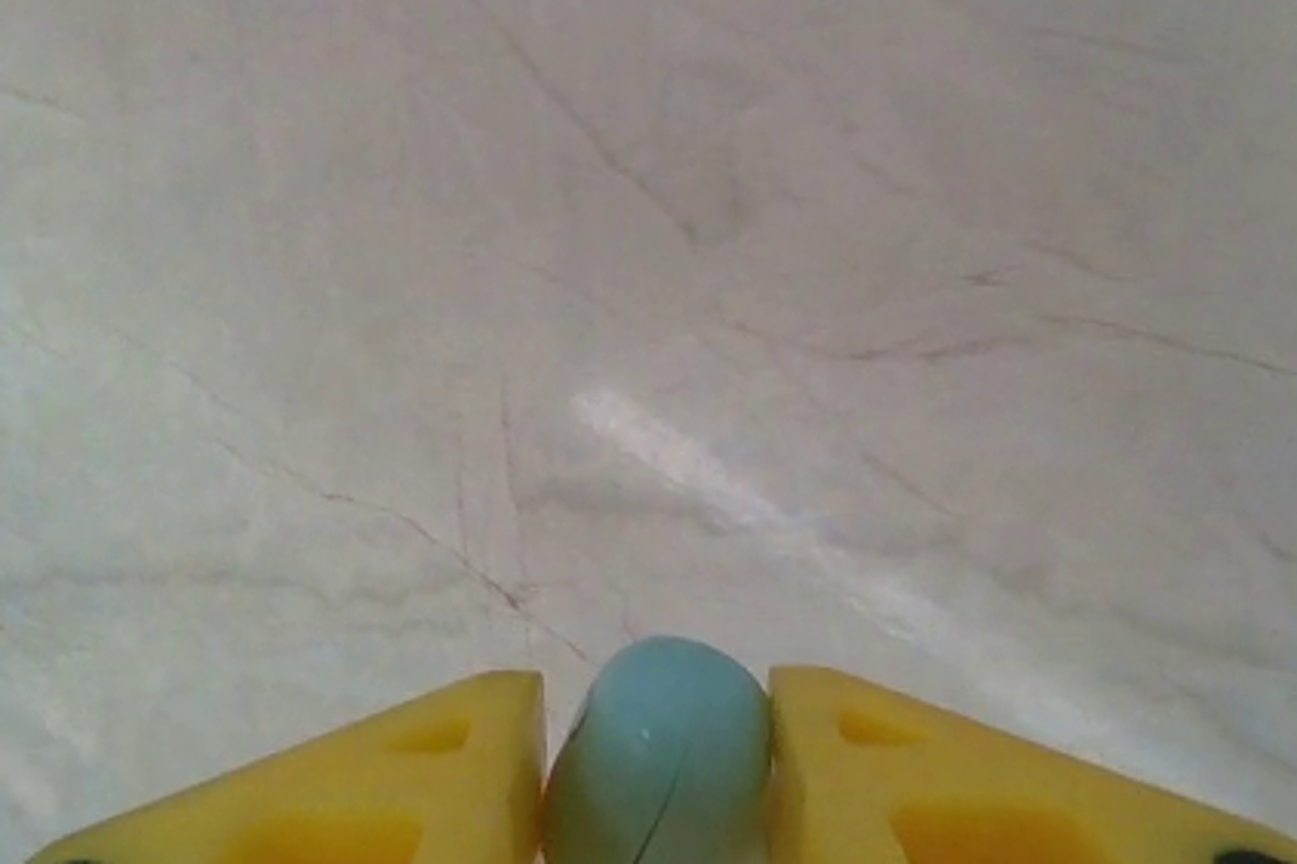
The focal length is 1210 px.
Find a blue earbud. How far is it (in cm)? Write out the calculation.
Position in the image: (656, 776)
Edges: (553, 766), (764, 791)
Size in pixels = sqrt((764 - 553)^2 + (791 - 766)^2) = 212 px
Actual size: about 1.5 cm
Depth = focal length * actual size / size in pixels = 1210 * 1.5 / 212 = 8.6 cm
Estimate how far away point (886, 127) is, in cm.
15.4
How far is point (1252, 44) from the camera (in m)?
0.137
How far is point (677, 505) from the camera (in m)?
0.176
